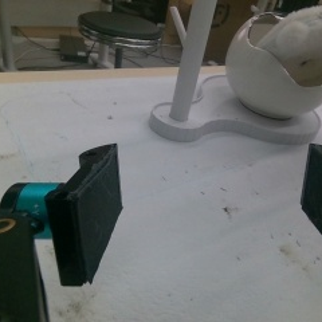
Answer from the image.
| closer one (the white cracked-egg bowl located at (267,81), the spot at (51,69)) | The white cracked-egg bowl located at (267,81). |
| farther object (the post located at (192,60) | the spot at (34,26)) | The spot at (34,26). |
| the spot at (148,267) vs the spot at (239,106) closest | The spot at (148,267). |
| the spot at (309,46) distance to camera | 280 millimetres. |
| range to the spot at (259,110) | 339 millimetres. |
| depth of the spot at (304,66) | 309 millimetres. |
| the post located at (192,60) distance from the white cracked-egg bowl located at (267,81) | 92 millimetres. |
